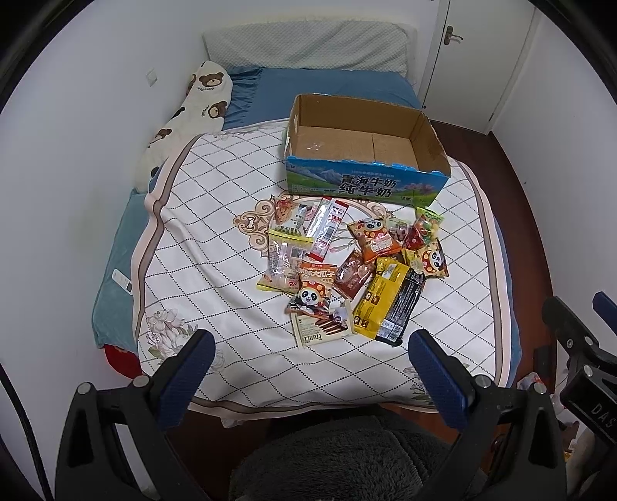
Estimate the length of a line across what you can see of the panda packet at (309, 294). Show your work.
Actual size ≈ 9.1 cm
Edges: (306, 314), (315, 263)
Apparent size = √((315 - 306)² + (314 - 263)²) = 52 px
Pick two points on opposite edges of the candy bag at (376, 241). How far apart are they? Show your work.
Actual size ≈ 7.6 cm
Edges: (365, 219), (383, 255)
Apparent size = √((383 - 365)² + (255 - 219)²) = 40 px
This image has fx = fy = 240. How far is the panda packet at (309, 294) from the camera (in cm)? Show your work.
Depth = focal length × actual size / apparent size = 240 × 9.1 / 52 = 42.0 cm
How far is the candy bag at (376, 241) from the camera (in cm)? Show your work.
Depth = focal length × actual size / apparent size = 240 × 7.6 / 40 = 45.6 cm
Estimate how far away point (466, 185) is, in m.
0.497
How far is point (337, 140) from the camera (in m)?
0.490
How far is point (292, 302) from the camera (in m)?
0.391
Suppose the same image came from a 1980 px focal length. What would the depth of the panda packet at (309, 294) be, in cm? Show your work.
Depth = focal length × actual size / apparent size = 1980 × 9.1 / 52 = 346.5 cm
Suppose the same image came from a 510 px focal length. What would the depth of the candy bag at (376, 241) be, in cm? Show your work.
Depth = focal length × actual size / apparent size = 510 × 7.6 / 40 = 96.9 cm
